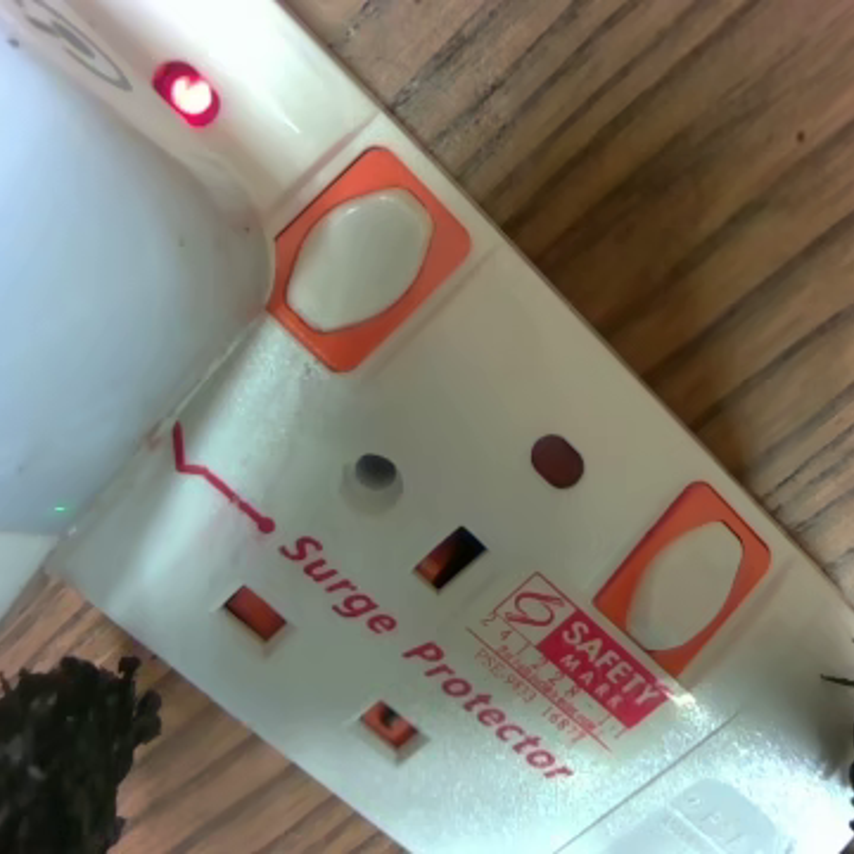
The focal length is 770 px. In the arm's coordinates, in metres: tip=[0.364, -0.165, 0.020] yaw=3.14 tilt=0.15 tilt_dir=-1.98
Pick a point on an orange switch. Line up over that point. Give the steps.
Orange switch: at (684, 580)
Going straight down, the gripper lands at: (504, 704)
Offset right in the picture ≈ 0.022 m
Offset up in the picture ≈ 0.015 m
Picture right, in the arm's axes = (cos(yaw), sin(yaw)) = (cos(3.14), sin(3.14)) = (-1.000, 0.002)
Picture up, in the arm's axes = (-sin(yaw), cos(yaw)) = (-0.002, -1.000)
Move = offset right × picture right + offset up × picture up = 0.022 × (-1.000, 0.002) + 0.015 × (-0.002, -1.000) = (-0.022, -0.015) m
Target = tip + move = (0.364, -0.165) + (-0.022, -0.015) = (0.342, -0.180) m
Length of the move = √((-0.022)² + (-0.015)²) = 0.027 m
Already lined up (within 0.02 m)? 0.027 ≥ 0.02, so no
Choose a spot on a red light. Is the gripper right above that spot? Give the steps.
Red light: at (183, 86)
Going straight down, the gripper lands at: (504, 704)
Offset right in the picture ≈ -0.031 m
Offset up in the picture ≈ 0.071 m
Picture right, in the arm's axes = (cos(yaw), sin(yaw)) = (cos(3.14), sin(3.14)) = (-1.000, 0.002)
Picture up, in the arm's axes = (-sin(yaw), cos(yaw)) = (-0.002, -1.000)
Move = offset right × picture right + offset up × picture up = -0.031 × (-1.000, 0.002) + 0.071 × (-0.002, -1.000) = (0.031, -0.071) m
Target = tip + move = (0.364, -0.165) + (0.031, -0.071) = (0.395, -0.236) m
Length of the move = √(0.031² + (-0.071)²) = 0.077 m
Lined up (within 0.02 m)? 0.077 ≥ 0.02, so no
